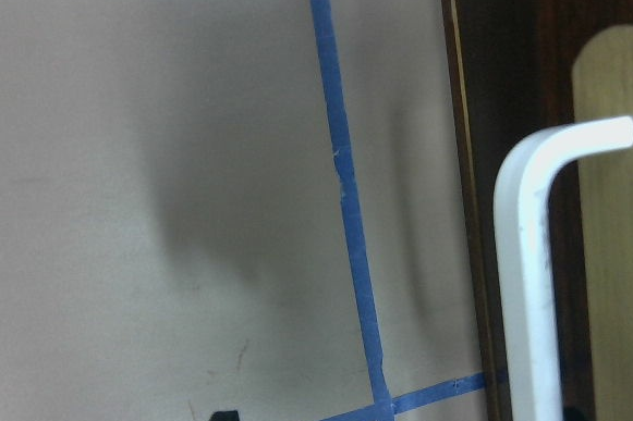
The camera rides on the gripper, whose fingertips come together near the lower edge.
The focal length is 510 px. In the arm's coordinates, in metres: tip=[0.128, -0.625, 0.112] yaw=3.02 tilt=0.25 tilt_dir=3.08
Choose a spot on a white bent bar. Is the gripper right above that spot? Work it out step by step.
White bent bar: at (528, 171)
Going straight down, the gripper lands at: (322, 325)
Offset right in the image ≈ 0.032 m
Offset up in the image ≈ 0.076 m
Image right, in the arm's axes = (cos(yaw), sin(yaw)) = (cos(3.02), sin(3.02)) = (-0.993, 0.121)
Image up, in the arm's axes = (-sin(yaw), cos(yaw)) = (-0.121, -0.993)
Move = offset right × image right + offset up × image up = 0.032 × (-0.993, 0.121) + 0.076 × (-0.121, -0.993) = (-0.041, -0.072) m
Goal = tip + move = (0.128, -0.625) + (-0.041, -0.072) = (0.087, -0.697) m
Distance to move = √((-0.041)² + (-0.072)²) = 0.083 m
Lined up (within 0.02 m)? 0.083 ≥ 0.02, so no
